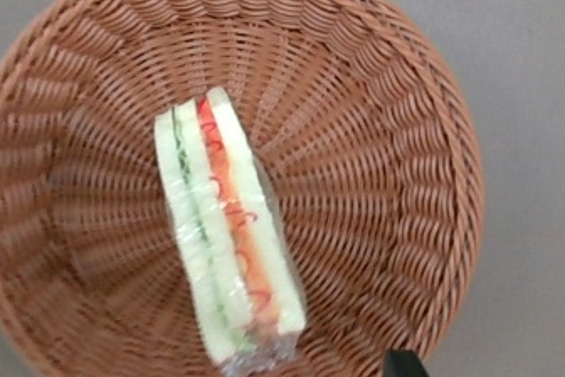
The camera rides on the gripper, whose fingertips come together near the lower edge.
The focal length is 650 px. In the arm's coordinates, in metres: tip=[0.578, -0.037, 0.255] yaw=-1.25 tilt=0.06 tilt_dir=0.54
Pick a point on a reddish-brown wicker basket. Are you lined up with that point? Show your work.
Reddish-brown wicker basket: at (352, 111)
Where the gripper would land: (221, 220)
Gap right in the picture ≈ 0.077 m
Gap up in the picture ≈ 0.049 m
Picture right, in the arm's axes = (cos(yaw), sin(yaw)) = (cos(-1.25), sin(-1.25)) = (0.315, -0.949)
Picture up, in the arm's axes = (-sin(yaw), cos(yaw)) = (0.949, 0.315)
Move = gap right * picture right + gap up * picture up = 0.077 * (0.315, -0.949) + 0.049 * (0.949, 0.315) = (0.071, -0.058) m
Target = tip + move = (0.578, -0.037) + (0.071, -0.058) = (0.649, -0.095) m
Length of the move = sqrt(0.071^2 + (-0.058)^2) = 0.092 m
Lined up (within 0.02 m)? 0.092 >= 0.02, so no
